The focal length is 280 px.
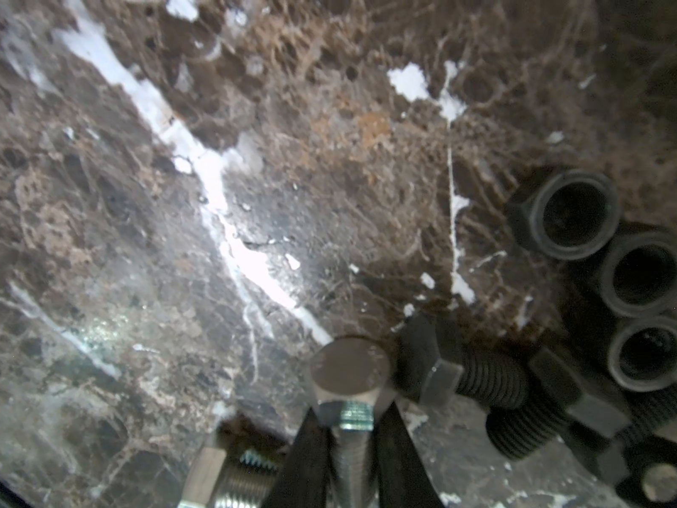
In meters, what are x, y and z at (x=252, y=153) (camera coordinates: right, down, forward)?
(-0.025, -0.027, 0.084)

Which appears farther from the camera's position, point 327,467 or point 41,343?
point 41,343

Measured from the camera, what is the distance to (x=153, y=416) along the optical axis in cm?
11.2

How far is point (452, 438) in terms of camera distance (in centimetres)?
9.7

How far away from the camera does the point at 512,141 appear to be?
7.4cm

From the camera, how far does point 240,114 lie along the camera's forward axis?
0.270 ft

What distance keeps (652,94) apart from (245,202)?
0.365 ft

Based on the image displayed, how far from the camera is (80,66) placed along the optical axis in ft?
0.280

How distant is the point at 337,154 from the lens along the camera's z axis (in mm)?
81

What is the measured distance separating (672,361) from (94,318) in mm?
176

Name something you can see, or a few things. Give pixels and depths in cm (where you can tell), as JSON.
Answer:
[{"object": "glossy marble-look tabletop", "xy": [123, 220], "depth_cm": 9.5}, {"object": "bright-metal silver screw", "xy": [349, 376]}]

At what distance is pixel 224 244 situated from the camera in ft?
0.302

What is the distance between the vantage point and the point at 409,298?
88mm

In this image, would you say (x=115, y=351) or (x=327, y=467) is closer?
(x=327, y=467)

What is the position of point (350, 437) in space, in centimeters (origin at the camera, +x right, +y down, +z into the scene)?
(0.3, 4.5, 7.5)

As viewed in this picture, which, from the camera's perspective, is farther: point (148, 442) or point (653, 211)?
point (148, 442)

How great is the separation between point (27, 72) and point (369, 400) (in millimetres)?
131

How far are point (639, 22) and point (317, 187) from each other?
88mm
